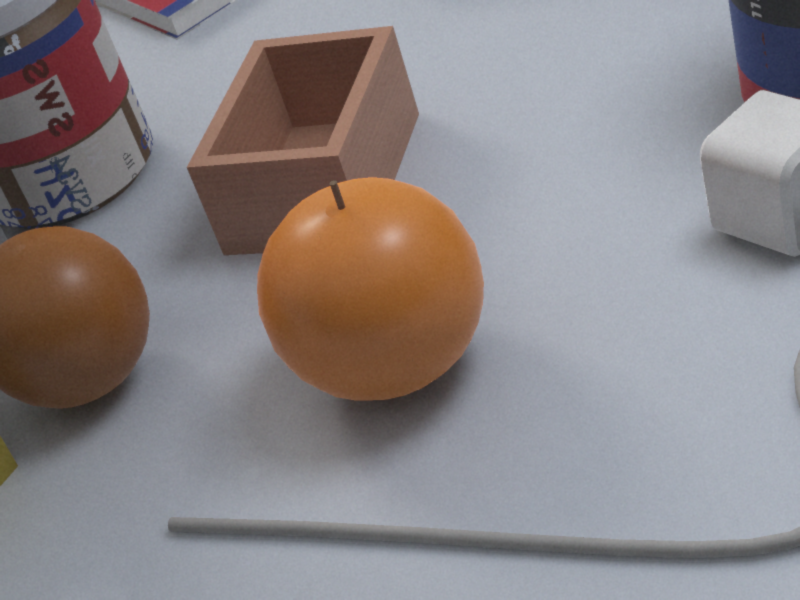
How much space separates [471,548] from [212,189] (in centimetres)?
20.1

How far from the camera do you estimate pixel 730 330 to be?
0.519 m

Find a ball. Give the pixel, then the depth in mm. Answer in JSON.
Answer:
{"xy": [67, 317], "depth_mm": 535}

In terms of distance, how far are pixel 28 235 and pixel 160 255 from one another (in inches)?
3.69

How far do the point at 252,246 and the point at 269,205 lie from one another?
0.080 feet

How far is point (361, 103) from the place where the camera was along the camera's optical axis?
1.984ft

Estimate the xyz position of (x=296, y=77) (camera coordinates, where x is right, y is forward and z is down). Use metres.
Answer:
(-0.045, 0.665, -0.096)

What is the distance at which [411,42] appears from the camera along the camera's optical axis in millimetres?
720

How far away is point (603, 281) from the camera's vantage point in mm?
555

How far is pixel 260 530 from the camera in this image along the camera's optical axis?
1.638ft

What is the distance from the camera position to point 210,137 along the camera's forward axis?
61.3cm

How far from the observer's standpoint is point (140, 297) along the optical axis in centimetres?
55.9

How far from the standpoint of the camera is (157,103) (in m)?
0.738

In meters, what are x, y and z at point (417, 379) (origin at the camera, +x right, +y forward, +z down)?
(0.006, 0.509, 0.026)

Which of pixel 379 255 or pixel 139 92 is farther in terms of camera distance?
pixel 139 92

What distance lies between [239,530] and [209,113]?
0.273 metres

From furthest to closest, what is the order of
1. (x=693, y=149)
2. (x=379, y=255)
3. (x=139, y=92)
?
(x=139, y=92)
(x=693, y=149)
(x=379, y=255)

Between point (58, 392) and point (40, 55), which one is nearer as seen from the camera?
point (58, 392)
